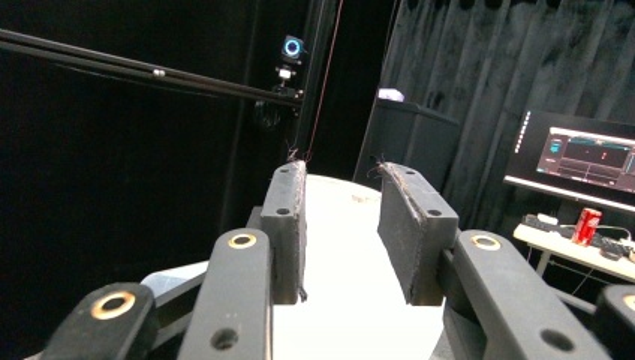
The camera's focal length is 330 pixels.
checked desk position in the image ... not in the image
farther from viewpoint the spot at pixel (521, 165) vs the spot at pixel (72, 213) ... the spot at pixel (521, 165)
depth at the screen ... 1.42 m
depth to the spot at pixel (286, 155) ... 1.54 m
